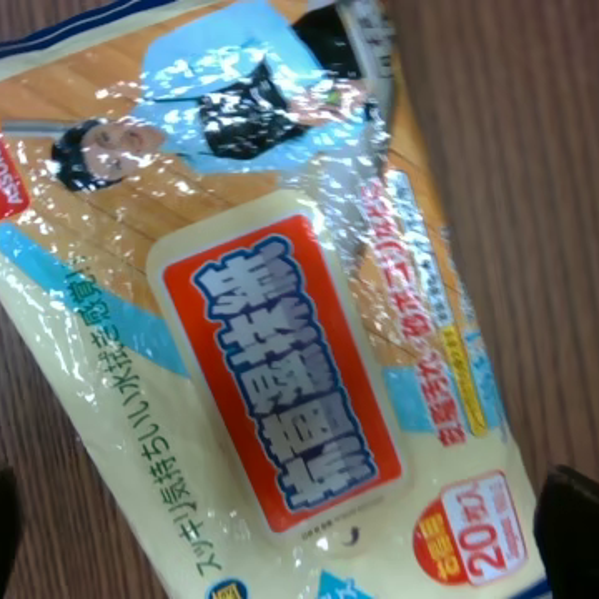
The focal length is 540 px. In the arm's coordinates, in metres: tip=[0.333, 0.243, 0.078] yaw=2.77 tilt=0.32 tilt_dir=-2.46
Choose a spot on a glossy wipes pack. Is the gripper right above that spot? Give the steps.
Glossy wipes pack: at (247, 348)
Where the gripper would land: (243, 390)
Error right in the picture ≈ 0.002 m
Error up in the picture ≈ 0.012 m
Picture right, in the arm's axes = (cos(yaw), sin(yaw)) = (cos(2.77), sin(2.77)) = (-0.932, 0.363)
Picture up, in the arm's axes = (-sin(yaw), cos(yaw)) = (-0.363, -0.932)
Move = error right × picture right + error up × picture up = 0.002 × (-0.932, 0.363) + 0.012 × (-0.363, -0.932) = (-0.006, -0.010) m
New position = tip + move = (0.333, 0.243) + (-0.006, -0.010) = (0.327, 0.233) m
Length of the move = √((-0.006)² + (-0.010)²) = 0.012 m
Lined up (within 0.02 m)? 0.012 < 0.02, so yes
